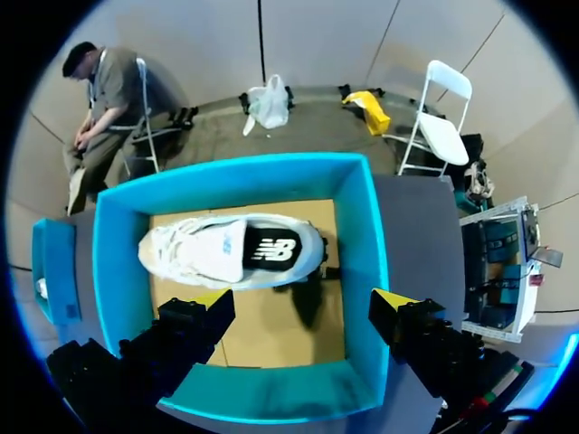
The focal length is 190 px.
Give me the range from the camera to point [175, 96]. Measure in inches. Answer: 37.0 in
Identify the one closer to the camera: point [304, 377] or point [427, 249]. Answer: Point [304, 377]
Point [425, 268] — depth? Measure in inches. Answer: 12.4 in
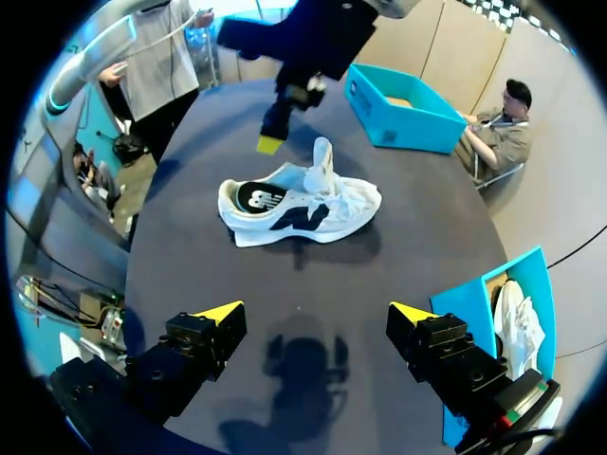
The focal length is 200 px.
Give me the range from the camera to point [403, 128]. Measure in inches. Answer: 17.4 in
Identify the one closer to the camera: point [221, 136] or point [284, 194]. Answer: Point [284, 194]
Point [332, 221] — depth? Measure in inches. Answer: 13.2 in
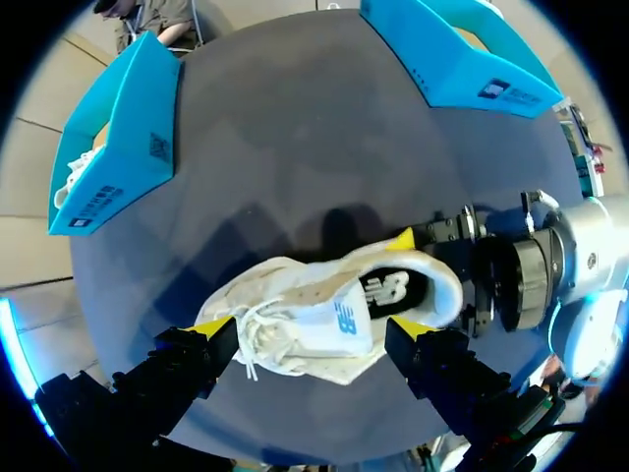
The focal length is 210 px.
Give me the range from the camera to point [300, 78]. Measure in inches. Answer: 9.6 in
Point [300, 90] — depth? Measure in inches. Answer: 9.6 in
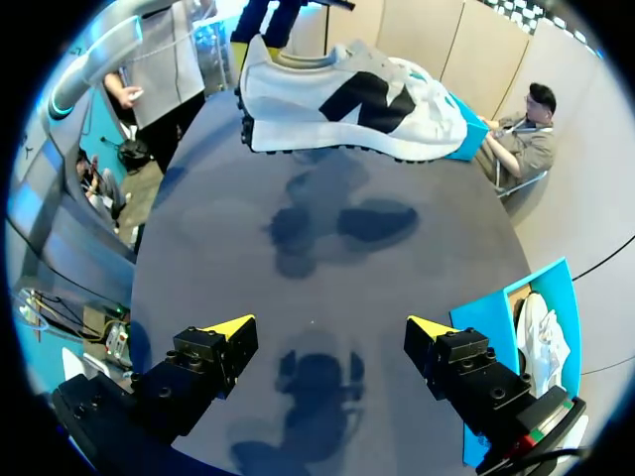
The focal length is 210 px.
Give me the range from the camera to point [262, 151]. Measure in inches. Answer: 7.4 in
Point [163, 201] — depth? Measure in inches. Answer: 15.6 in
